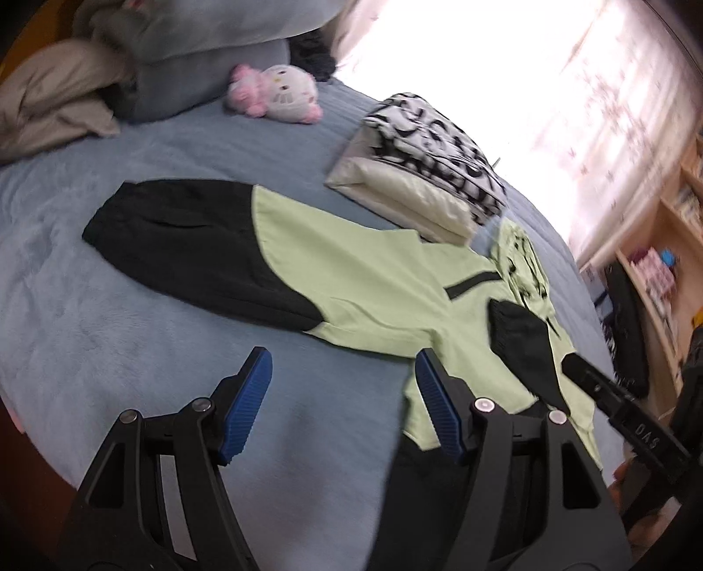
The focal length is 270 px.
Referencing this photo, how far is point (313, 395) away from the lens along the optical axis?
0.727ft

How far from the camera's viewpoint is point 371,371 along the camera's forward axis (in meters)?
0.262

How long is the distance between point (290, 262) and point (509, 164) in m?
1.585

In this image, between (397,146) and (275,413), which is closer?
(275,413)

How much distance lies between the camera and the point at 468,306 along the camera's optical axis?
387 millimetres

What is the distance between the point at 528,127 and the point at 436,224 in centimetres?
136.4

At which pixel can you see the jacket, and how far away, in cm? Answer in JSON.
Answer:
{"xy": [374, 281], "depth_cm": 33.4}

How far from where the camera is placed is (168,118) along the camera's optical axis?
1.310 ft

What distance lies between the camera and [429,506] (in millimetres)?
181

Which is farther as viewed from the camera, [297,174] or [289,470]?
[297,174]

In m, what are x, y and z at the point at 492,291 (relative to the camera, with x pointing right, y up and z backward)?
(0.266, -0.021, -0.451)

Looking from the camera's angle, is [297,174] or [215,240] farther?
[297,174]

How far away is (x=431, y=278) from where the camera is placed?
370 millimetres

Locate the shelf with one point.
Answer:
[672, 245]

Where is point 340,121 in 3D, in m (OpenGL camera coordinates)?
(-0.021, 0.444, -0.672)

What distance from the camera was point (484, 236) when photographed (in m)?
0.596

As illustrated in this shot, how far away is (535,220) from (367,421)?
3.835 ft

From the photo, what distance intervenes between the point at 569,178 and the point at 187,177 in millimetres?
1850

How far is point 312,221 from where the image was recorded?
35.2cm
